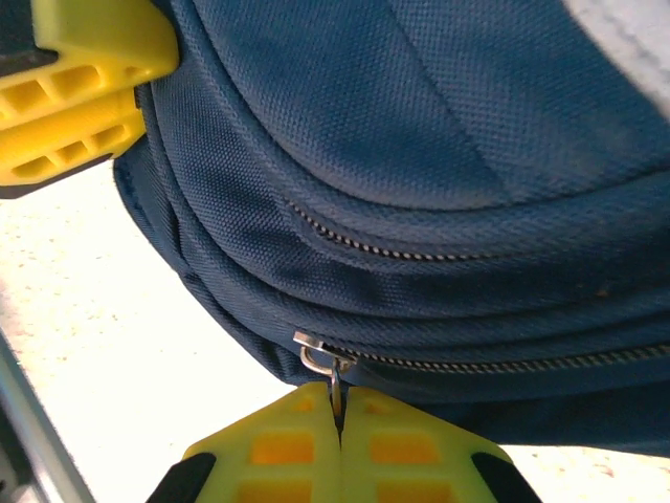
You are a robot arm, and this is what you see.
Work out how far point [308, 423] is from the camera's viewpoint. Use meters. 0.073
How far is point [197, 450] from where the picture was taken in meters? 0.064
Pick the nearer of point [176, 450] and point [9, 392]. point [176, 450]
